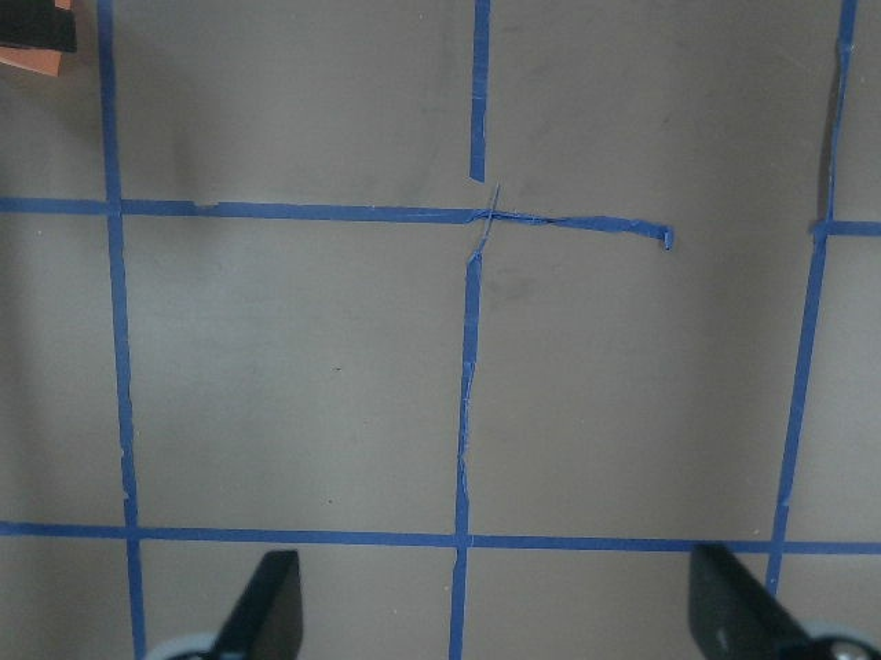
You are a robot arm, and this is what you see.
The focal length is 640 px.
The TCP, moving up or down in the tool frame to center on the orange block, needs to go 20 centimetres up.
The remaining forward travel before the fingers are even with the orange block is 26 centimetres.
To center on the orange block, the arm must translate left.
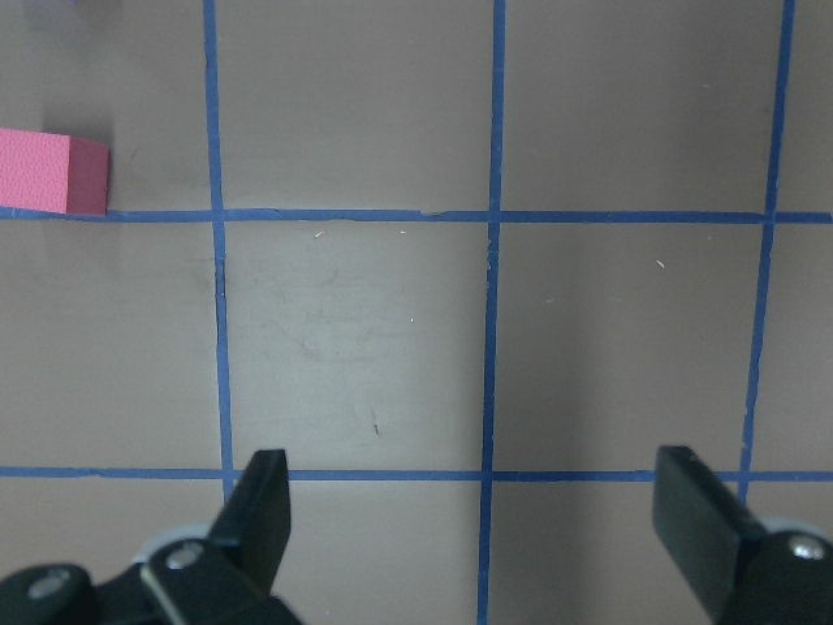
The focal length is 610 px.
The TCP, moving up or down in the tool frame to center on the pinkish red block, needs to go 8 centimetres up.
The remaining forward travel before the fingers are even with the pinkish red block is 32 centimetres.
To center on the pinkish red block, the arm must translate left.
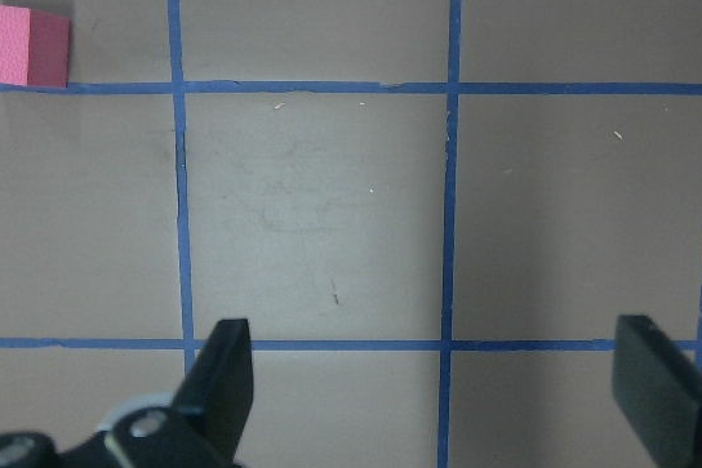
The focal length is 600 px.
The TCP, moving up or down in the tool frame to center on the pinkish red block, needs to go 8 centimetres up.
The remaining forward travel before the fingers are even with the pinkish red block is 32 centimetres.
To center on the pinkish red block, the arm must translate left.
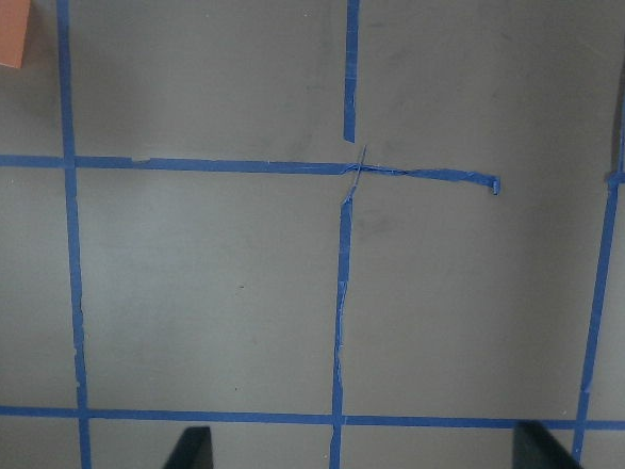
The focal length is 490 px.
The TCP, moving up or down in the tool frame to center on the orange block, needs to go 22 centimetres up.
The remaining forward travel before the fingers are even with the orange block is 24 centimetres.
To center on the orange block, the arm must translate left.
